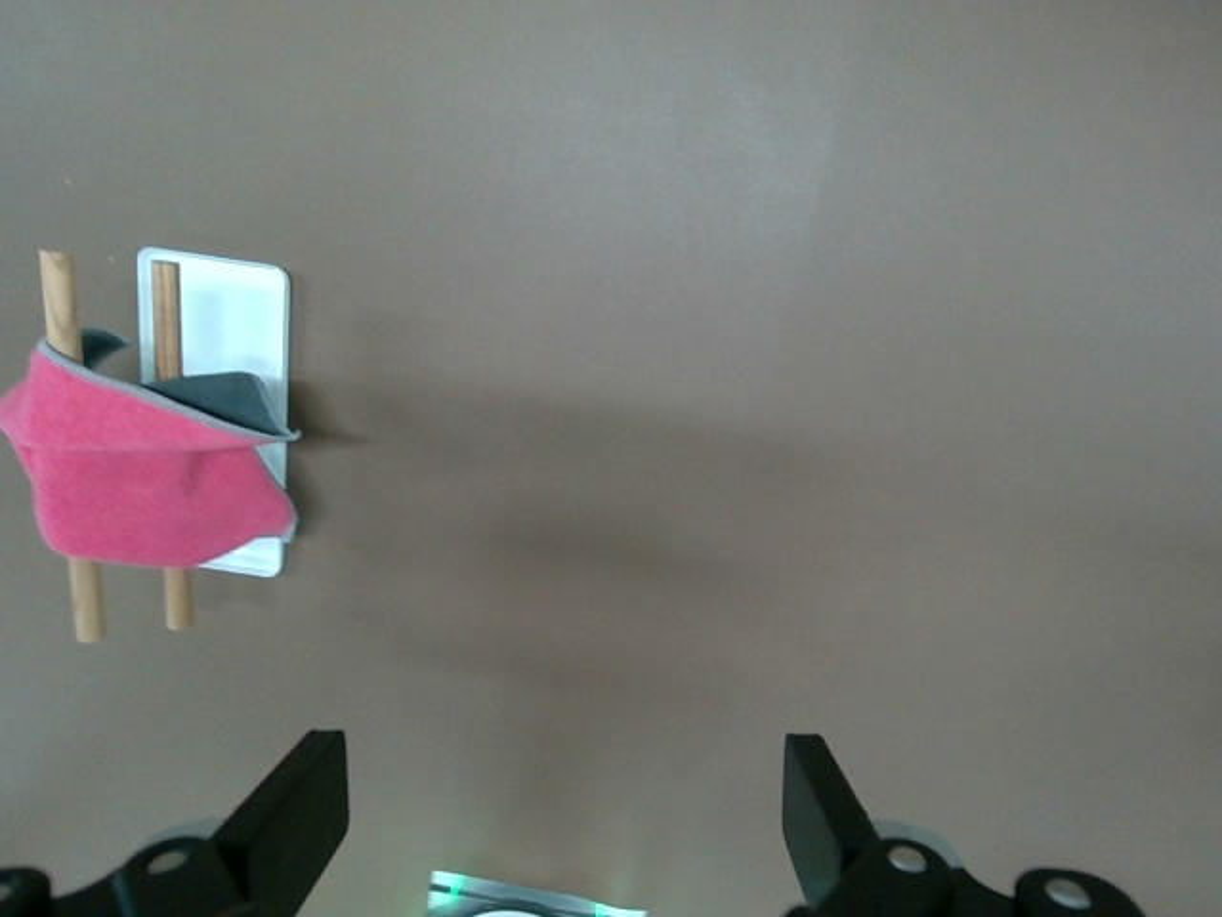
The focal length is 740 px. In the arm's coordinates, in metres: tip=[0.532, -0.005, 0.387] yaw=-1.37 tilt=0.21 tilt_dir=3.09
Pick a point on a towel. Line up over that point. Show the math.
Towel: at (149, 476)
Spot straight below the gripper: (630, 394)
Offset right in the image ≈ -0.292 m
Offset up in the image ≈ -0.023 m
Image right, in the arm's axes = (cos(yaw), sin(yaw)) = (cos(-1.37), sin(-1.37)) = (0.199, -0.980)
Image up, in the arm's axes = (-sin(yaw), cos(yaw)) = (0.980, 0.199)
Move = offset right × image right + offset up × image up = -0.292 × (0.199, -0.980) + (-0.023) × (0.980, 0.199) = (-0.081, 0.282) m
Goal = tip + move = (0.532, -0.005) + (-0.081, 0.282) = (0.451, 0.277) m
Distance to move = √((-0.081)² + 0.282²) = 0.293 m
Lined up to begin with (within 0.02 m)? 0.293 ≥ 0.02, so no
